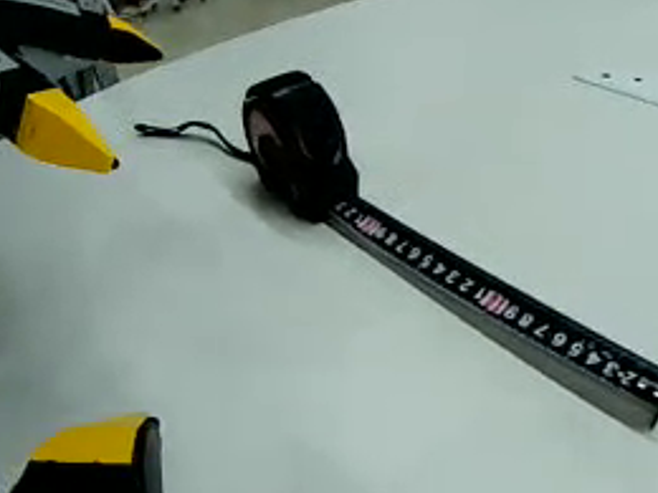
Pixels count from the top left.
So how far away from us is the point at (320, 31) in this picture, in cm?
68.5cm
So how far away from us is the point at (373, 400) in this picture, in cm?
24.5cm
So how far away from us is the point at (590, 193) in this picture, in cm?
33.7cm
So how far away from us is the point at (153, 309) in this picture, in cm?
31.6cm
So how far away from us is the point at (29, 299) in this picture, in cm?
33.8cm
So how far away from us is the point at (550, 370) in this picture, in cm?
23.4cm
